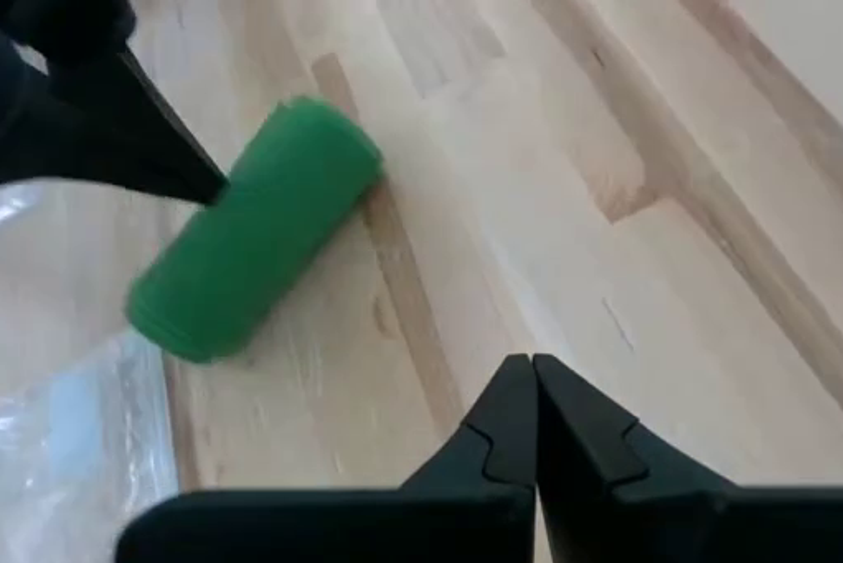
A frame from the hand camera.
is the bright green roll over 2 cm wide
a) No
b) Yes
Answer: b) Yes
How far does the bright green roll extend at its longest?
a) 16.9 cm
b) 10.7 cm
Answer: b) 10.7 cm
How much distance separates the camera from the bright green roll?
a) 19.2 cm
b) 12.4 cm
Answer: a) 19.2 cm
